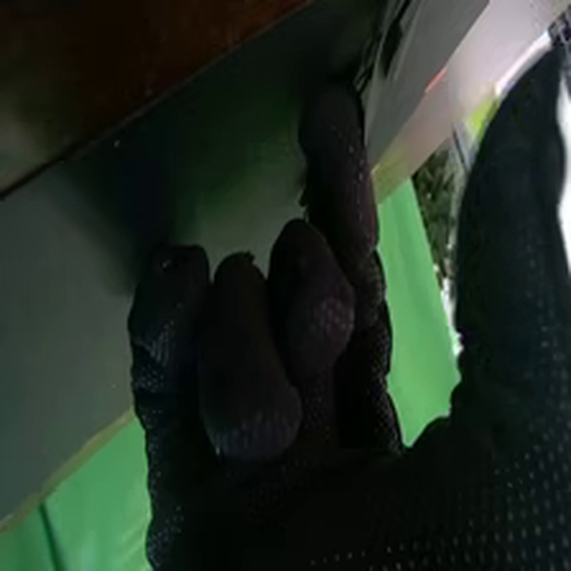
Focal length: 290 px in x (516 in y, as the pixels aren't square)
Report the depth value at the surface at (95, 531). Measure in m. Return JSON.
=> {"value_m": 1.12}
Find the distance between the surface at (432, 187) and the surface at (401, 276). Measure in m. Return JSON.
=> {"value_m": 1.60}
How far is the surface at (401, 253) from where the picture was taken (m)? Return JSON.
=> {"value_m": 1.34}
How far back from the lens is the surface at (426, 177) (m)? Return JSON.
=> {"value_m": 2.63}
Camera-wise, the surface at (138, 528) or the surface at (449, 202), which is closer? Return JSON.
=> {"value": "surface at (138, 528)"}
